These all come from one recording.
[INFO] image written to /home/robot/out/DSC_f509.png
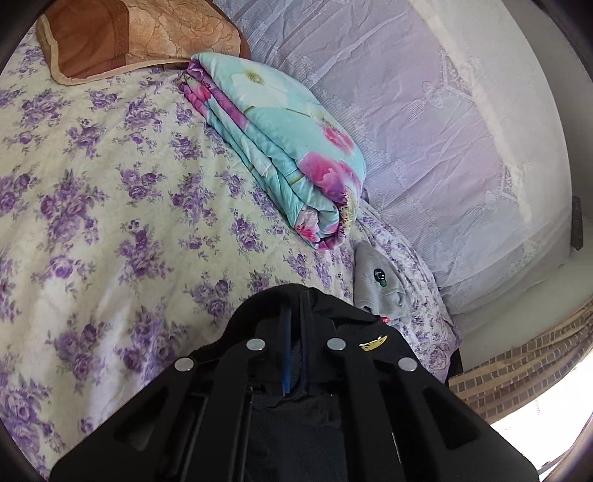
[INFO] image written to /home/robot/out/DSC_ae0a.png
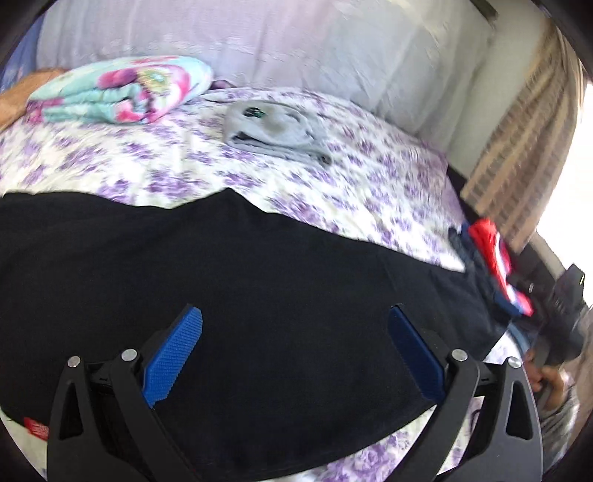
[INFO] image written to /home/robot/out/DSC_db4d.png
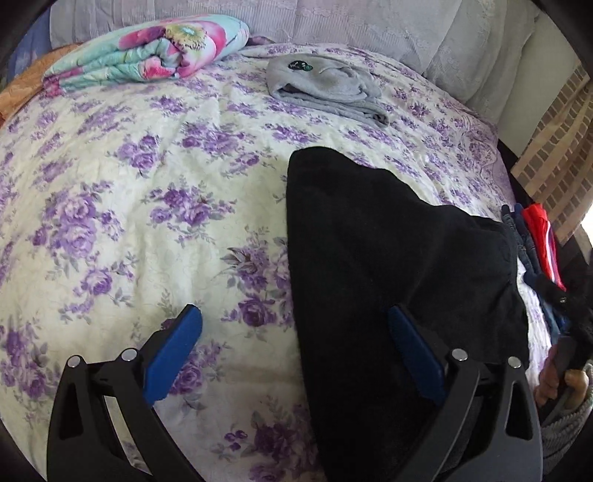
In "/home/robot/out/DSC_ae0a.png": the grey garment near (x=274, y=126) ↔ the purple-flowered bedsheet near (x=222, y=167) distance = 18.7 centimetres
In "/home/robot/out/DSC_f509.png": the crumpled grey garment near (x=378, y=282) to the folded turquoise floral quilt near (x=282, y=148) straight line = 39.2 centimetres
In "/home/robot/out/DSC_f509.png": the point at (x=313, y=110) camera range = 49.4 centimetres
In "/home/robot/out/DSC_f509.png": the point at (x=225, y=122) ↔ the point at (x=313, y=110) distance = 26.5 centimetres
